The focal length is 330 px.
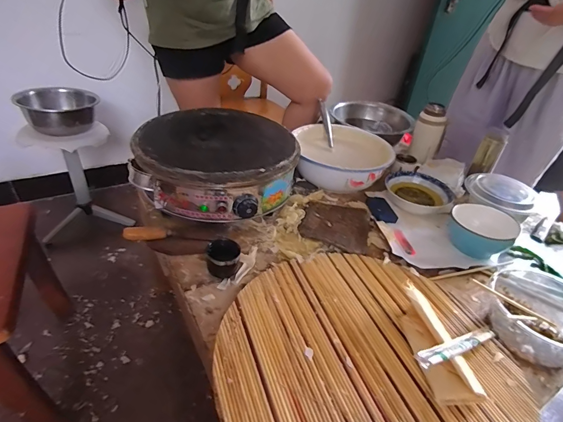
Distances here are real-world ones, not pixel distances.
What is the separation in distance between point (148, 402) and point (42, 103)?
114.0 cm

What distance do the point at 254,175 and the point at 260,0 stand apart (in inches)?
26.86

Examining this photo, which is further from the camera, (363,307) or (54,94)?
(54,94)

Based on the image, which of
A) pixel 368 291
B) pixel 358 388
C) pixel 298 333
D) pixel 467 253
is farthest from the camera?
pixel 467 253

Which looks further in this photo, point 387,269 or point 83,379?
point 83,379

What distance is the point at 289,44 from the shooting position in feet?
3.473

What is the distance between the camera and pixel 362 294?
612 millimetres

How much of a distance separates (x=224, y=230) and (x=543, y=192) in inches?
52.77

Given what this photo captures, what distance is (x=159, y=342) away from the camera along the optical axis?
3.342ft

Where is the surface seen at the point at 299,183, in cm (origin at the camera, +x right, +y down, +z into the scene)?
(5.1, -7.6, 92.0)

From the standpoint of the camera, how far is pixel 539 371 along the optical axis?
51.9cm

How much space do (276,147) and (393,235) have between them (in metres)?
0.334

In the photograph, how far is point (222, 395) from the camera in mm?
449

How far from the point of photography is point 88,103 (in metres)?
1.199

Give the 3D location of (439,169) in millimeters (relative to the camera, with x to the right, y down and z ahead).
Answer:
(441, -117, 937)

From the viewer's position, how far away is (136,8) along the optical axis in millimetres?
1062

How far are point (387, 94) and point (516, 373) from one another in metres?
2.274

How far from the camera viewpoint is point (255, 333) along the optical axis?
52.9cm

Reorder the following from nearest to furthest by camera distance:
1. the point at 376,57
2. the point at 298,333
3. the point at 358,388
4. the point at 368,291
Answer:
the point at 358,388 < the point at 298,333 < the point at 368,291 < the point at 376,57

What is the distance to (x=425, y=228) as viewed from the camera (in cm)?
79.1

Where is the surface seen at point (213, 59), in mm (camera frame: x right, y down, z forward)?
(-222, -497, 1101)

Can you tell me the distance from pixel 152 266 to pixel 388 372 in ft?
3.325

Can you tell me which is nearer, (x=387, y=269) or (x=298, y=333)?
(x=298, y=333)
